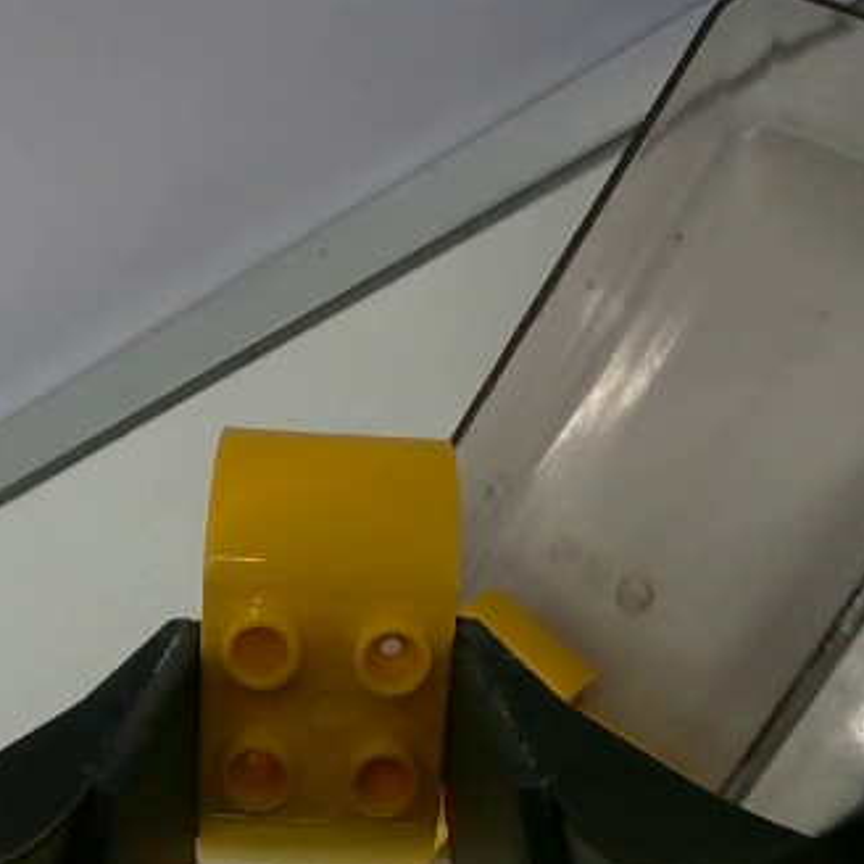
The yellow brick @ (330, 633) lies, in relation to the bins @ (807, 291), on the left side of it in the image.
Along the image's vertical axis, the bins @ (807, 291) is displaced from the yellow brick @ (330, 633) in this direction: up.
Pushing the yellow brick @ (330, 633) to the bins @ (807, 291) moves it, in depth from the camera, farther
